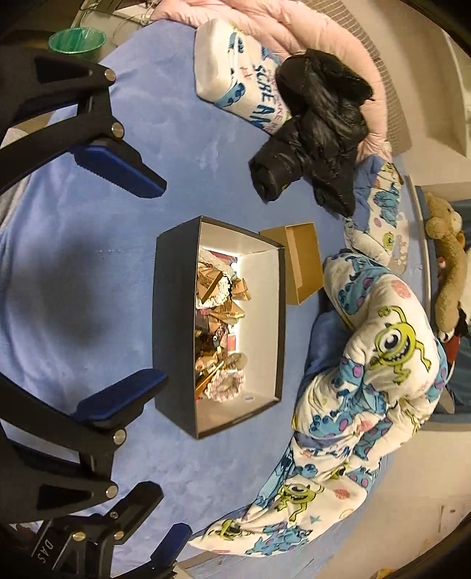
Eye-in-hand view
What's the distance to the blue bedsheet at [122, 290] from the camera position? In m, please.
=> I'd say 0.312 meters.
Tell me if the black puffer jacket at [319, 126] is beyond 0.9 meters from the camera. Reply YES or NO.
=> NO
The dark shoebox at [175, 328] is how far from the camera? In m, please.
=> About 0.288 meters.
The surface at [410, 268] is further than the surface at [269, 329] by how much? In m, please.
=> Something like 0.531 meters.
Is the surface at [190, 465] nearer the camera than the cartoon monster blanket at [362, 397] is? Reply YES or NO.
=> YES
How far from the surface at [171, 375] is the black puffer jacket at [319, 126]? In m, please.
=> Around 0.712 meters, point to point.
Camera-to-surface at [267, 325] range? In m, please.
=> 0.426 meters, roughly.
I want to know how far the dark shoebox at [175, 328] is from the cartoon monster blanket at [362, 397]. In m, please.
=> Approximately 0.656 meters.
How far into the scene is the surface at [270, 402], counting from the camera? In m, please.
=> It's about 0.374 meters away.
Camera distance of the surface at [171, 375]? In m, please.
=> Maybe 0.291 meters.
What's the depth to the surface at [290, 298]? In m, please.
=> Somewhere near 0.536 meters.
